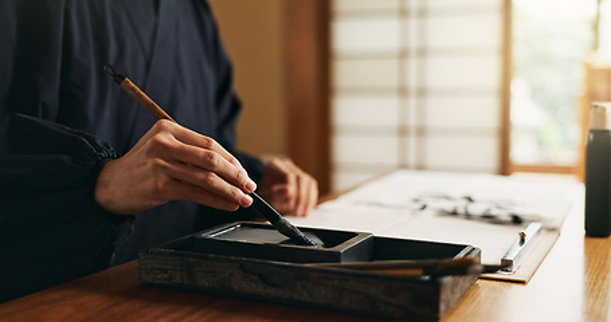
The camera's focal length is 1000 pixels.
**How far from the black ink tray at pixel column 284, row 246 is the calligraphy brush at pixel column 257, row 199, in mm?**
About 66 mm.

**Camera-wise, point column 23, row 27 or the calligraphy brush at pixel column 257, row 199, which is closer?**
The calligraphy brush at pixel column 257, row 199 is nearer.

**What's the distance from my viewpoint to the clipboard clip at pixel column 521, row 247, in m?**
I'd estimate 0.906 m.

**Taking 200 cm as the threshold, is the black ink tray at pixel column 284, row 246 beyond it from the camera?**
no

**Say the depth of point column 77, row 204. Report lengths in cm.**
I'd say 84.6 cm.

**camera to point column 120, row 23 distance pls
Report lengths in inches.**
Approximately 44.4 in.

